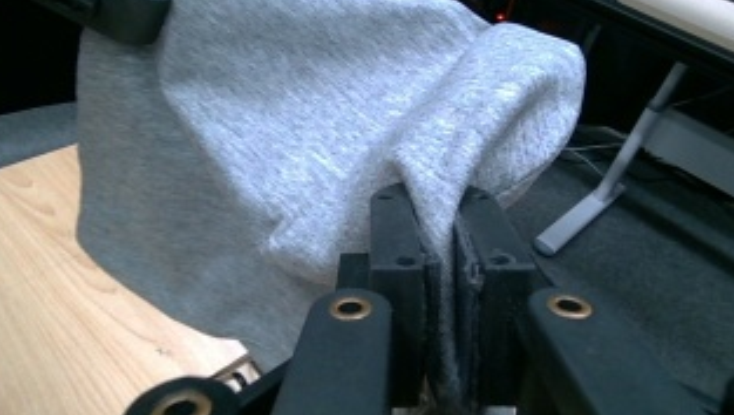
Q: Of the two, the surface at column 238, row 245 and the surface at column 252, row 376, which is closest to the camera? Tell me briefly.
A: Closer: the surface at column 238, row 245
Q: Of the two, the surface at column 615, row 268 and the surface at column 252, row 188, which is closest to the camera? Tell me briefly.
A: Closer: the surface at column 252, row 188
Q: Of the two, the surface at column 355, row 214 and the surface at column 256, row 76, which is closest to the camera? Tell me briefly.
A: Closer: the surface at column 355, row 214
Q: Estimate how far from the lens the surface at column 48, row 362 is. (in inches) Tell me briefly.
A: It's roughly 15.4 in from the lens.
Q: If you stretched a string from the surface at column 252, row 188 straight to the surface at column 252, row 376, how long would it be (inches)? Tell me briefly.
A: The distance is about 10.9 in.
